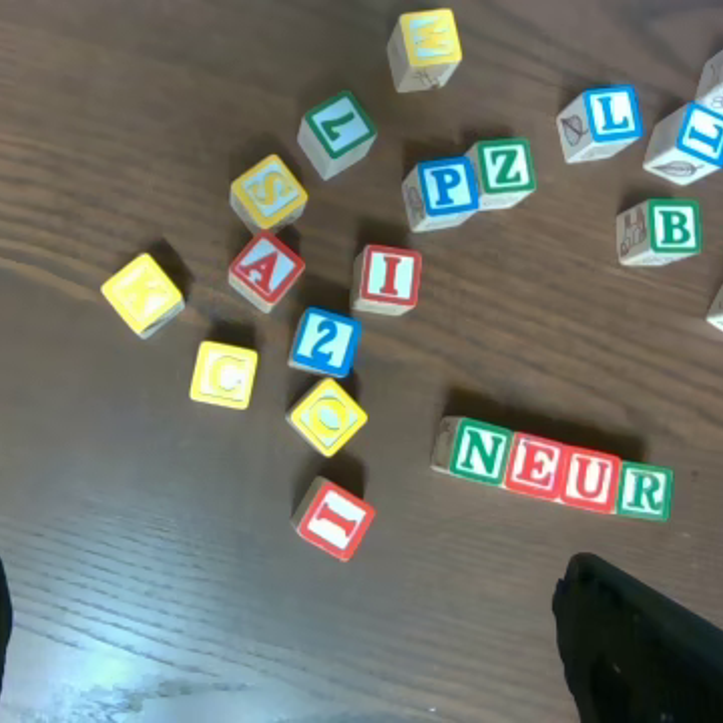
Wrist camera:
To be in the horizontal centre of the wrist-camera image, the yellow block at pixel (225, 362) would need to be nudged to the right.
to line up with the gripper, the blue-lettered cube at pixel (324, 344) should go in the frame to the left.
